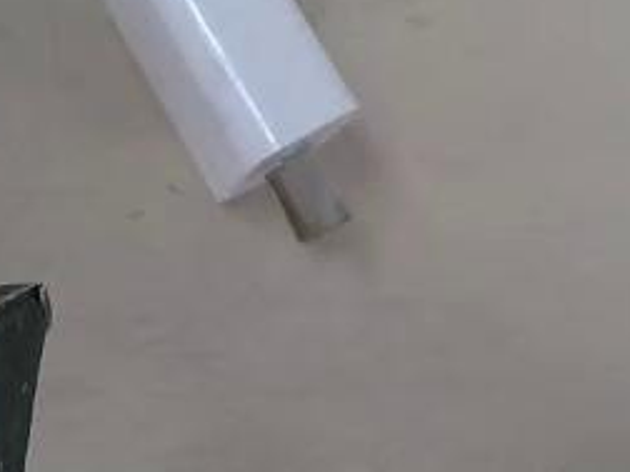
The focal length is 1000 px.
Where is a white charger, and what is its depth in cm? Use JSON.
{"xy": [248, 86], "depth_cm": 16.3}
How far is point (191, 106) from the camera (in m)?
0.171
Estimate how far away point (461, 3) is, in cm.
21.2
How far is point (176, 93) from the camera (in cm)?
17.4
